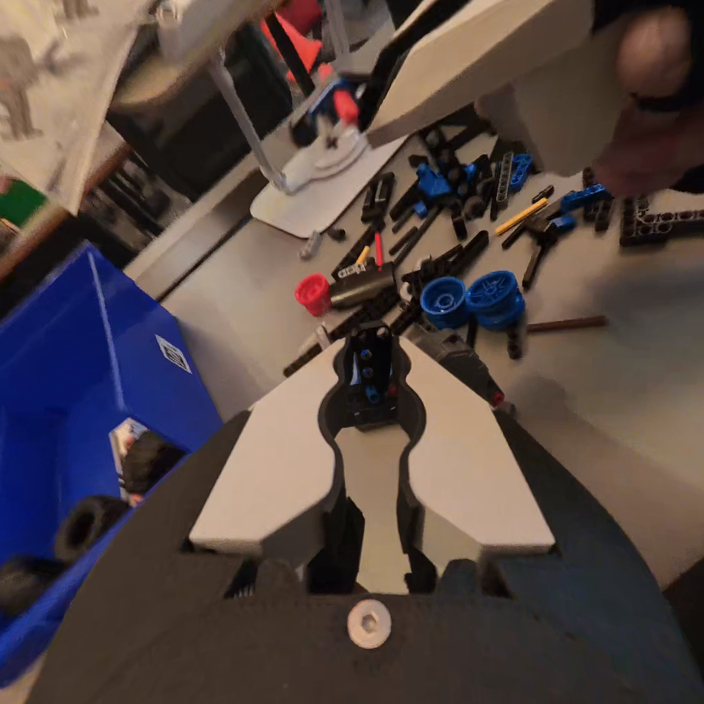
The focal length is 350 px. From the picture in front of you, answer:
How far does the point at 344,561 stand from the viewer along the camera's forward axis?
0.588 ft

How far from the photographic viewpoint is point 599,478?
15.5cm

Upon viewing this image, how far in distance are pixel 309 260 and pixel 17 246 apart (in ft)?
5.18

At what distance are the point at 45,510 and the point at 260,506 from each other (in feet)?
1.29

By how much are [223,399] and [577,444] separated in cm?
27.0

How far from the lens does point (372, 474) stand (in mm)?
211

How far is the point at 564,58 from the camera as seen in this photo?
0.329ft

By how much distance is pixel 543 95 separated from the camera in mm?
107

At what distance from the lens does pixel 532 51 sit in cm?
9.4

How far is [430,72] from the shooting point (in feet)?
0.34

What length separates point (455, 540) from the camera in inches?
2.40

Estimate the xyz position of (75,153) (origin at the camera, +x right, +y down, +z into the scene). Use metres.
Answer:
(-0.199, -0.141, 0.284)

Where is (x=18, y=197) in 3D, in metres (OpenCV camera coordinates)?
(-1.288, -0.583, 1.515)

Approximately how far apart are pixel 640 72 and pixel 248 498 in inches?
5.51

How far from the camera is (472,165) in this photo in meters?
0.28

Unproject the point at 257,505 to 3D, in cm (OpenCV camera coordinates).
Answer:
(-1.8, 3.1, 6.9)

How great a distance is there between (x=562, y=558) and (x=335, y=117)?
126 millimetres

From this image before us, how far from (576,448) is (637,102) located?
13.9 centimetres
